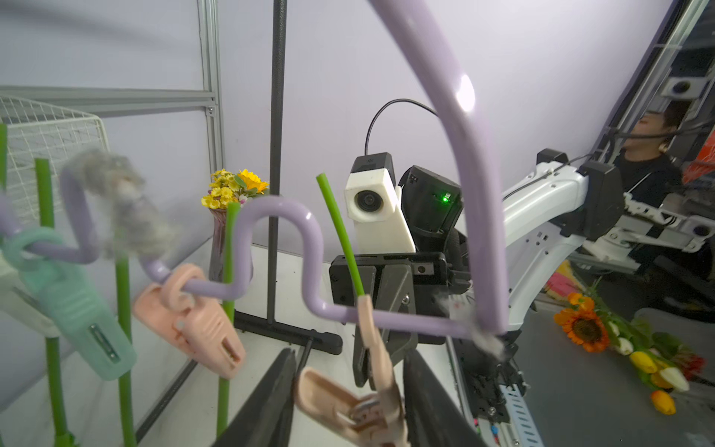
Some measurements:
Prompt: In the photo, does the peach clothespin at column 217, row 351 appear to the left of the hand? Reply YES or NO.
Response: YES.

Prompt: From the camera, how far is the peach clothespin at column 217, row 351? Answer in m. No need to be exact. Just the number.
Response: 0.10

